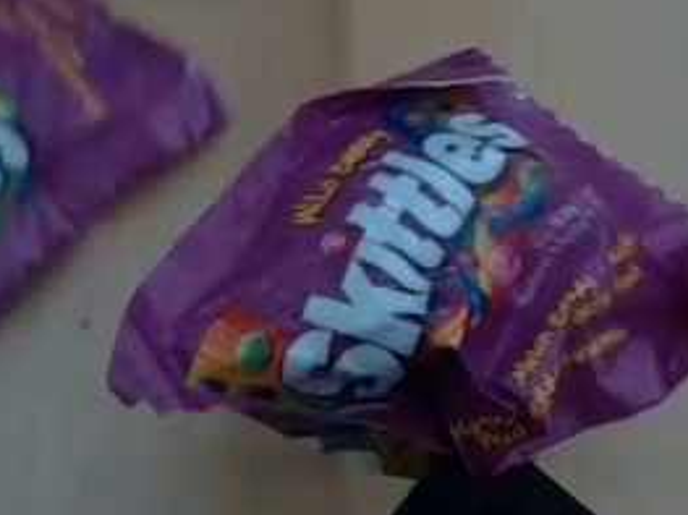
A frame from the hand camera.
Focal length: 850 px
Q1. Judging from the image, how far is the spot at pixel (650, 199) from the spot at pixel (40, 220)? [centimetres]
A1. Approximately 9.5 centimetres.

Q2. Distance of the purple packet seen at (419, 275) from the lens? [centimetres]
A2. It's 9.5 centimetres away.

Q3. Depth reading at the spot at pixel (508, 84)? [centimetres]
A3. It's roughly 11.8 centimetres from the lens.

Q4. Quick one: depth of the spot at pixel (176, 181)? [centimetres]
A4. The spot at pixel (176, 181) sits about 15.5 centimetres away.

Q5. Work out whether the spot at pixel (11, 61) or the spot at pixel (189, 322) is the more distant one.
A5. Farther: the spot at pixel (11, 61)

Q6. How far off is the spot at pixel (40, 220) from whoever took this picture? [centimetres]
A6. 14.1 centimetres.

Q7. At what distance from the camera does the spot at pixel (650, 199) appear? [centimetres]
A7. 11.0 centimetres.

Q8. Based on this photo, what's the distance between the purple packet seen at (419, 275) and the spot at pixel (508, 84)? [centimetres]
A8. It comes to 3.7 centimetres.

